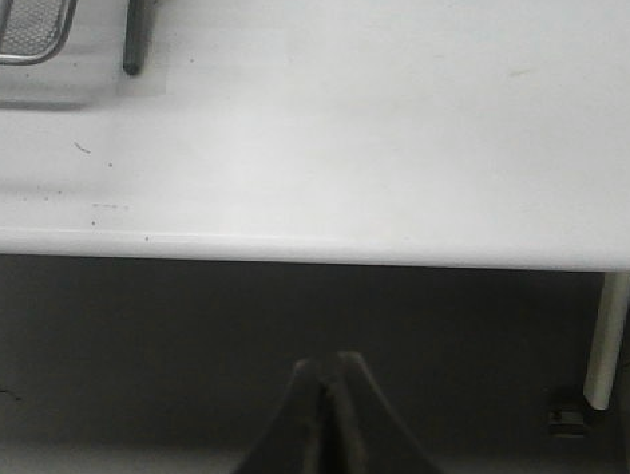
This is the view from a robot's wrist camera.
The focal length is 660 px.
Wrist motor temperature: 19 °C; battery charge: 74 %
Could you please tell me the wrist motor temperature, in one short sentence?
The wrist motor temperature is 19 °C.
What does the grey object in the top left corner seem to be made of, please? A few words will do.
Metal wire and mesh
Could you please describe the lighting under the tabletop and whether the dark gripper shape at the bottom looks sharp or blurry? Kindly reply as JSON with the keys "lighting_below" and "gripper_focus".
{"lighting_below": "dark", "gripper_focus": "blurry"}
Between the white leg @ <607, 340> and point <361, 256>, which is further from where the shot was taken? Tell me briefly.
The white leg @ <607, 340>, by depth.
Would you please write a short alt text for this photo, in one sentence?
A mostly empty white surface with part of a mesh object at its top left corner, seen from above its front edge.
